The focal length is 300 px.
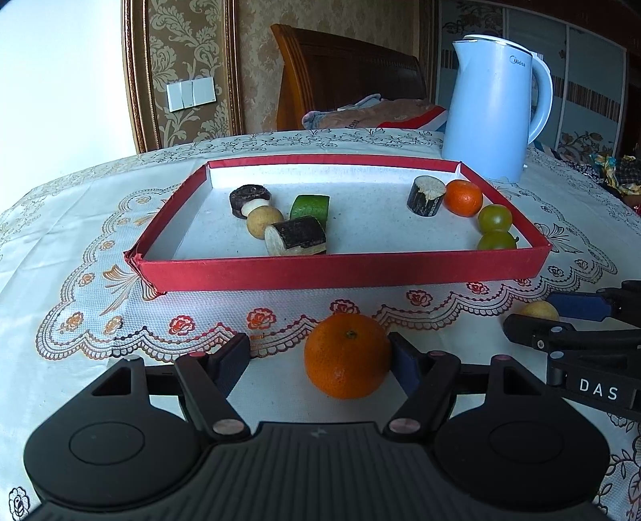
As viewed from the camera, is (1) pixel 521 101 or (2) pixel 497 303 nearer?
(2) pixel 497 303

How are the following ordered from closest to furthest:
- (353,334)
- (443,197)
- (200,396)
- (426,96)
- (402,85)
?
(200,396) < (353,334) < (443,197) < (402,85) < (426,96)

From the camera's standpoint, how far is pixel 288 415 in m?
0.134

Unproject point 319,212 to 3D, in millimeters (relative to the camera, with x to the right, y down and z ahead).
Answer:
(3, -43, 240)

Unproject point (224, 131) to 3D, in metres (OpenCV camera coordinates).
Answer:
(-0.324, -0.479, 0.952)

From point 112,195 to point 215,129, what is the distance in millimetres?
672

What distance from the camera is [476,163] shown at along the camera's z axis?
1.324 ft

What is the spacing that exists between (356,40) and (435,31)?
2066 millimetres

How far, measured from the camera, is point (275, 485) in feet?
0.141

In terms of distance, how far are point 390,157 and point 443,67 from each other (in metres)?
3.651

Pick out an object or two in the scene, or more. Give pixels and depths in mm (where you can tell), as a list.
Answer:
- tablecloth (80, 249): 249 mm
- red tray (341, 273): 194 mm
- pale round fruit (259, 223)
- orange (347, 356): 128 mm
- dark disc (248, 196): 266 mm

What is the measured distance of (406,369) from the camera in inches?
4.40

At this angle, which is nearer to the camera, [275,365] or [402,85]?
[275,365]

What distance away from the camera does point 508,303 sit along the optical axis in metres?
0.192

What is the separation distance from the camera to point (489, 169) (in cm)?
39.7

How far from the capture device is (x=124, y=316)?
0.584 feet

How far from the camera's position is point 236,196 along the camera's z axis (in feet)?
0.885

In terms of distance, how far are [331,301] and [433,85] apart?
3.557 meters
